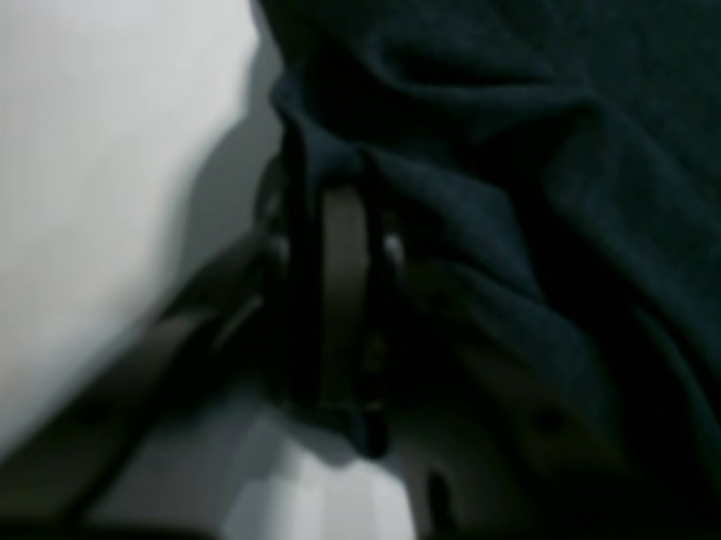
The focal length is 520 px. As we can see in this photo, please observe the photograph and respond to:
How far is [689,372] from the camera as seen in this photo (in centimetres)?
13.2

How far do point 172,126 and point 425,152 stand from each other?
0.060 meters

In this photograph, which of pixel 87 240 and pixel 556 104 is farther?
pixel 556 104

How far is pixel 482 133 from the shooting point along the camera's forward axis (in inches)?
5.16

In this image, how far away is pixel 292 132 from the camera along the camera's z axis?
113 mm

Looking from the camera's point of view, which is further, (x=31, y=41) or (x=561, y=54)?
(x=561, y=54)

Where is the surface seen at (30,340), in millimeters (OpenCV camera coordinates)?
(-67, 14, 101)

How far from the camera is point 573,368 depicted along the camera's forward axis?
0.130 metres

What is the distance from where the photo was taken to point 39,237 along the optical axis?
0.102m

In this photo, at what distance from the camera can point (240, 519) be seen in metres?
0.113

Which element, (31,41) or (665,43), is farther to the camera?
(665,43)

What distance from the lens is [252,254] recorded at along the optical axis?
8.6cm

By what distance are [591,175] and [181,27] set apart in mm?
107

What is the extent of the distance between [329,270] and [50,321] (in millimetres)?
60

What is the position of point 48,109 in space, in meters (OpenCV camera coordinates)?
(-0.067, -0.035, 0.105)

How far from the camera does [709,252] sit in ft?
0.469

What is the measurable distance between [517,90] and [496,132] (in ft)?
0.039

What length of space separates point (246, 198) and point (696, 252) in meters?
0.117

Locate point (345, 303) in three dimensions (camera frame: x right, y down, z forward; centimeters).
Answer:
(-0.3, 0.6, 9.5)

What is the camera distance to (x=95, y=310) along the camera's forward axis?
10.5cm

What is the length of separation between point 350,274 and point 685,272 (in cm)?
9.9
